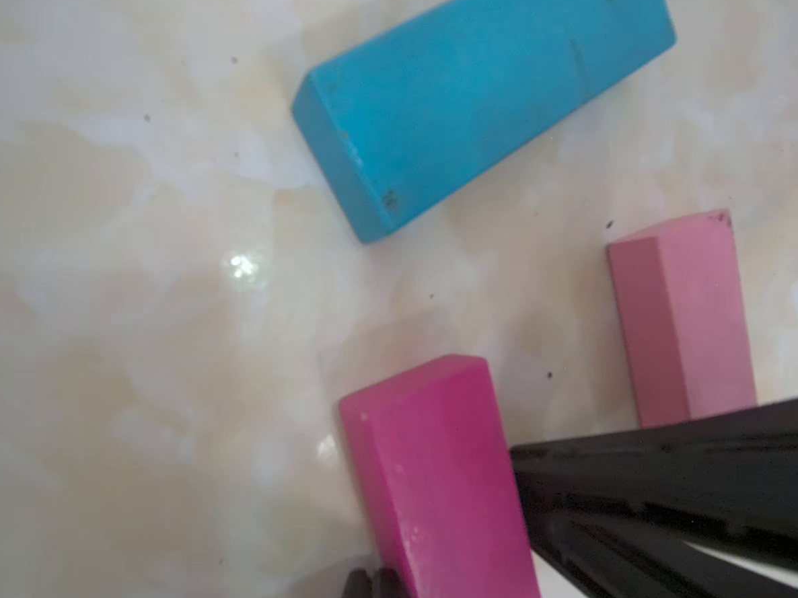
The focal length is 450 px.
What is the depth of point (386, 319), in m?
0.097
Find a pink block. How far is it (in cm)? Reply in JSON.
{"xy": [673, 265], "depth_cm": 10.7}
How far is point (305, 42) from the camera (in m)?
0.088
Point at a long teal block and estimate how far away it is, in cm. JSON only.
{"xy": [422, 105], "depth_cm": 8.3}
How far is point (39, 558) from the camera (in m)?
0.076
